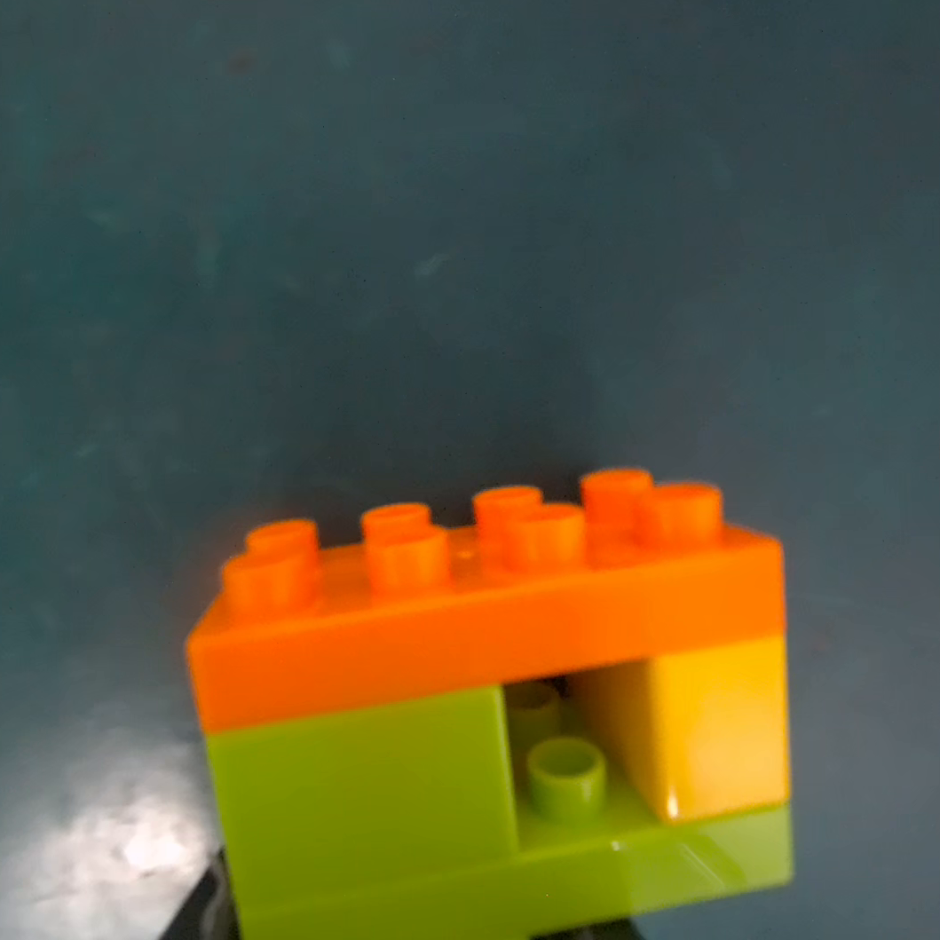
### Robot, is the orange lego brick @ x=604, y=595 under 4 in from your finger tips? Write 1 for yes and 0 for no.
1

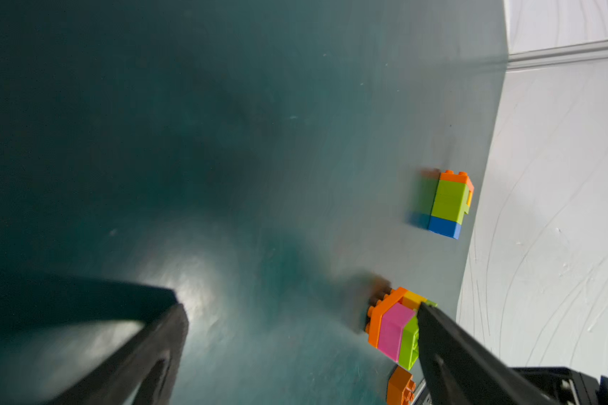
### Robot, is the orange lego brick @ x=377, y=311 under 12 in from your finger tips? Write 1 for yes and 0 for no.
1

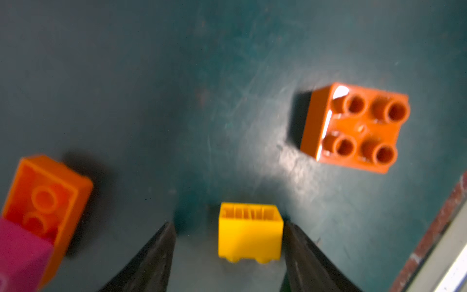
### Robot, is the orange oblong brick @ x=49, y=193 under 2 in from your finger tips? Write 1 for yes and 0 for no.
0

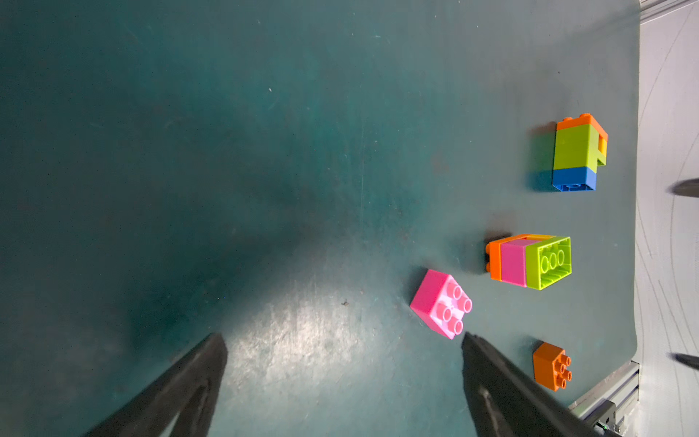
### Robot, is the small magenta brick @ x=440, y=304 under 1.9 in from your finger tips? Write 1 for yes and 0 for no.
0

